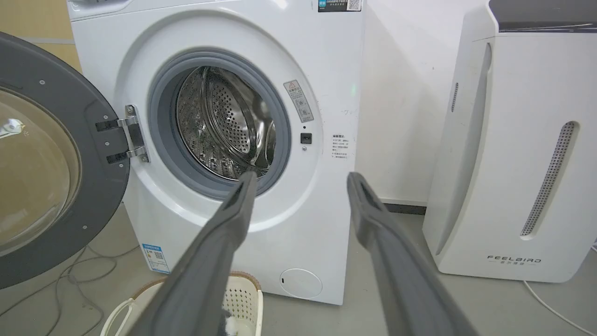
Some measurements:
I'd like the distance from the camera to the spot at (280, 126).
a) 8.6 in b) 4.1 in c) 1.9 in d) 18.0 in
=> d
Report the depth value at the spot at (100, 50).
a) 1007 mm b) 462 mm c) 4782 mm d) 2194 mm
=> b
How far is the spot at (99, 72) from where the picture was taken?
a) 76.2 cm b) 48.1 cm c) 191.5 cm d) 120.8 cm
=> b
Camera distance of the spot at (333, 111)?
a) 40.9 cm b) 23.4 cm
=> a
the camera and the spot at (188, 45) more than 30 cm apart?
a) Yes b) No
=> a
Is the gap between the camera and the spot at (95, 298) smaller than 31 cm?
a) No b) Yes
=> a
